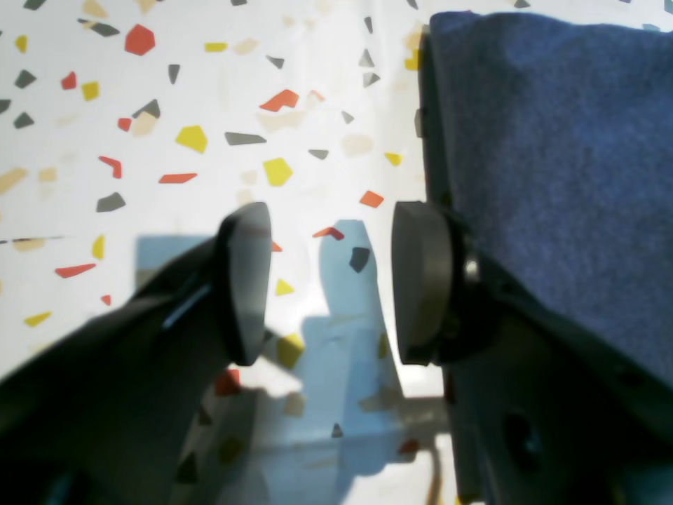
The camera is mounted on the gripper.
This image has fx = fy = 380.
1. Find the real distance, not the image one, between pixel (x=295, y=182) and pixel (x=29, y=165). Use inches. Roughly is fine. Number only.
4
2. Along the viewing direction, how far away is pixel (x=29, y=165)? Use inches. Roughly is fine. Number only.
6
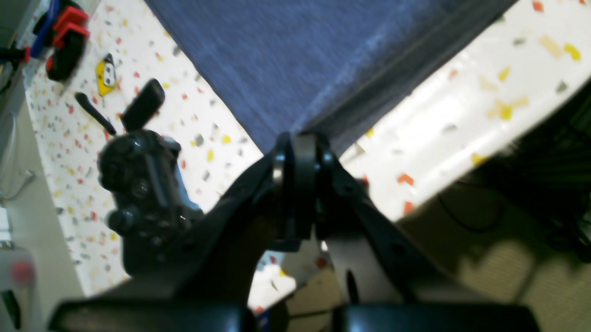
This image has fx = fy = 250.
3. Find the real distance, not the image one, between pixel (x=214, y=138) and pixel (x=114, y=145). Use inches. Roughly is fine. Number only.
4
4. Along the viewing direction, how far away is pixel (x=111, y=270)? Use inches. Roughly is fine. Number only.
13
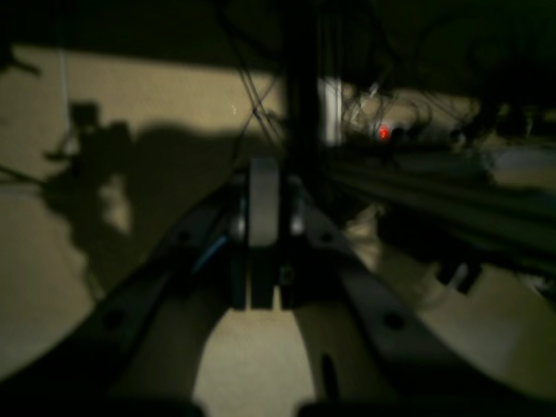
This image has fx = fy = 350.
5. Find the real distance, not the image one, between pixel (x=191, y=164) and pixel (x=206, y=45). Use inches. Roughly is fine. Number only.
9
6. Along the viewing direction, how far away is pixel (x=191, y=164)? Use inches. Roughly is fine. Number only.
28
